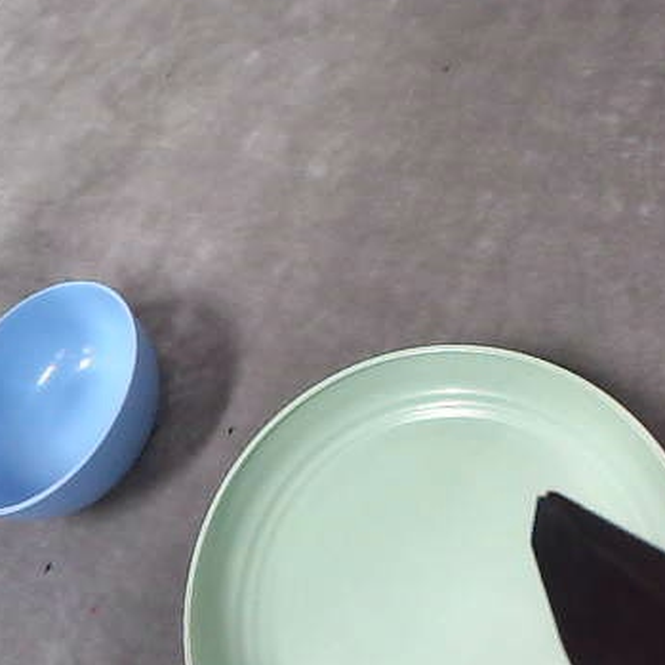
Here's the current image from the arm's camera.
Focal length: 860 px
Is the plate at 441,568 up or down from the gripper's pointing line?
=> Down.
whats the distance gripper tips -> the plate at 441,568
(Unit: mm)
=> 243 millimetres.
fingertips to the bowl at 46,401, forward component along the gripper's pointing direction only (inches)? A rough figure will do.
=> 14 inches.
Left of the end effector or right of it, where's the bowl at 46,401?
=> Left.
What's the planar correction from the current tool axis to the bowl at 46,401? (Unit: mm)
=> Left: 100 millimetres and down: 156 millimetres.
